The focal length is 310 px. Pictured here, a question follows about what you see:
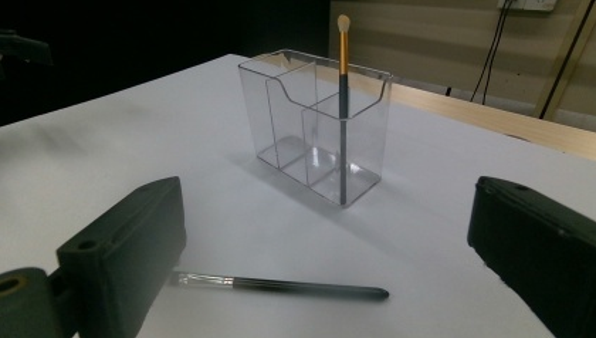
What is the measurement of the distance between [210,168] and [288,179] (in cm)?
8.8

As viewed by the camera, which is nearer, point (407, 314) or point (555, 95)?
point (407, 314)

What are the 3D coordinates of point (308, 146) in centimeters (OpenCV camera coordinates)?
(0.9, -1.8, 25.3)

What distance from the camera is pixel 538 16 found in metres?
1.098

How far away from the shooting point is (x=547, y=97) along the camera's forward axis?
3.943 feet

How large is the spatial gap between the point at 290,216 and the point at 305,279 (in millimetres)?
62

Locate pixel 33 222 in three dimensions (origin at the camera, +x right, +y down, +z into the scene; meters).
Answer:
(-0.244, 0.049, 0.282)

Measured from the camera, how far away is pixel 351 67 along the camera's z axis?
255 mm

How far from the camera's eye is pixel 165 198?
74mm

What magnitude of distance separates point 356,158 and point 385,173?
6.7 centimetres

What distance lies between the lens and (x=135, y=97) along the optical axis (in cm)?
50.5

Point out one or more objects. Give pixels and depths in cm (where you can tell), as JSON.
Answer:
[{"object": "black brush", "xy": [281, 286], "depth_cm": 20.4}, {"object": "clear organizer", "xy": [319, 134]}]

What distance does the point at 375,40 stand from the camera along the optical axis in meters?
1.572

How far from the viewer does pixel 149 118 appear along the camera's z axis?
43.6cm

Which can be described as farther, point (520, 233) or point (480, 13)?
point (480, 13)

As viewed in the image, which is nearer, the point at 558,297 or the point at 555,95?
the point at 558,297

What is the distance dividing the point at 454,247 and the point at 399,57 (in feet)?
4.916

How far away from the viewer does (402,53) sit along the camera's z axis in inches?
59.40
